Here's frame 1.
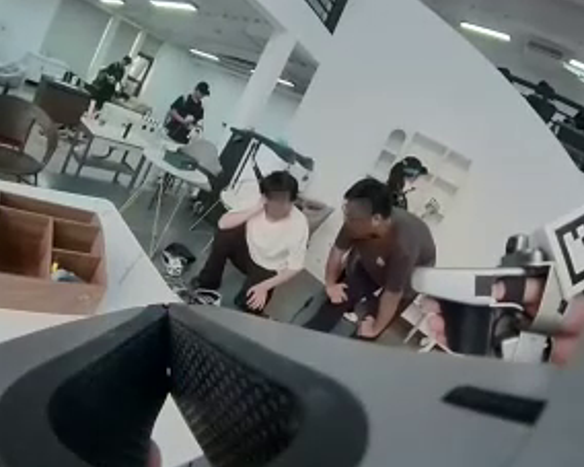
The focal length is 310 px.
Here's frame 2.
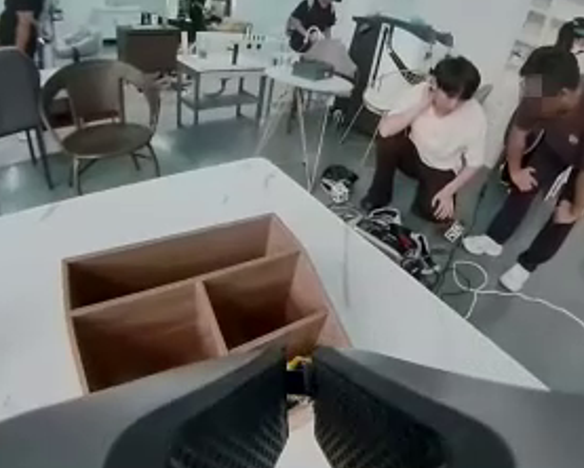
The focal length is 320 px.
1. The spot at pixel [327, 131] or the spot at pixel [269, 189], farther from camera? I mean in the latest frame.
the spot at pixel [327, 131]
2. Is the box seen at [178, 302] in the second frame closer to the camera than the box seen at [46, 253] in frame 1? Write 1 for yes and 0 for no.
1
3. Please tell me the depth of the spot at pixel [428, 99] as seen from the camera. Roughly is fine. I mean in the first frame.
12 ft
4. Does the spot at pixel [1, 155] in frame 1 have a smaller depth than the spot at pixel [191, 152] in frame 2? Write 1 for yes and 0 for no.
1
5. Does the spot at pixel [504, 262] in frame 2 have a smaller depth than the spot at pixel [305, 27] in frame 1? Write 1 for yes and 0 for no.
1
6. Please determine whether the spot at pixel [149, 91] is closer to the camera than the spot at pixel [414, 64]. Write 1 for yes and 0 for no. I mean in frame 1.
0
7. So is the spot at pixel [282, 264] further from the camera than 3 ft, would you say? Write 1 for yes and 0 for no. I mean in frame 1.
1
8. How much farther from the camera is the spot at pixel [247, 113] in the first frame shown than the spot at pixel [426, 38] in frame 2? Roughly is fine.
4 ft
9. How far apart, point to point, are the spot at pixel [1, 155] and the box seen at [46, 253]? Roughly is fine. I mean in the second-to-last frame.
5 ft
